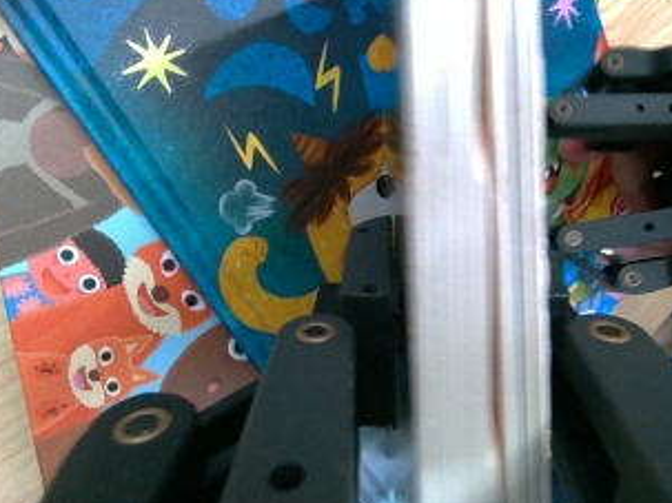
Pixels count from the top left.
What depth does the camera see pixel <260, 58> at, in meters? Estimated at 0.15m.
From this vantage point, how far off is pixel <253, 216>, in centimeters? Somewhere near 16cm.
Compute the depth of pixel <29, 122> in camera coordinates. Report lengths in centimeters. 14cm, roughly.
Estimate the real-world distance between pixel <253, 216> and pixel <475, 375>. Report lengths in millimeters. roughly 104mm
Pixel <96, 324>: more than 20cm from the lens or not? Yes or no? No.
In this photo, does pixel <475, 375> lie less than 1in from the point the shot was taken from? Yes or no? No.
